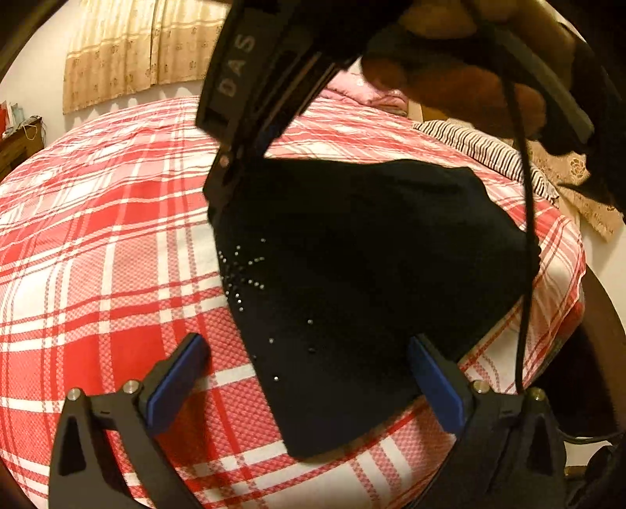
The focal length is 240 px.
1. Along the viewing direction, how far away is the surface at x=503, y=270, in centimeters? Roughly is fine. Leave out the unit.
15
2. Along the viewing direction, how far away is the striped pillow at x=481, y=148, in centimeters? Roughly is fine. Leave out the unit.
62
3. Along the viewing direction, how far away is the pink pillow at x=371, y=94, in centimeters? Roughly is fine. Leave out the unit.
96
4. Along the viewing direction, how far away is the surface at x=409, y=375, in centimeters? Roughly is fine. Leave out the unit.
10
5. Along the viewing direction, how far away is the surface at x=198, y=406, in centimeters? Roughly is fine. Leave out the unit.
9
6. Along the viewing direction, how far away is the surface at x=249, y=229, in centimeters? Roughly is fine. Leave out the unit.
12
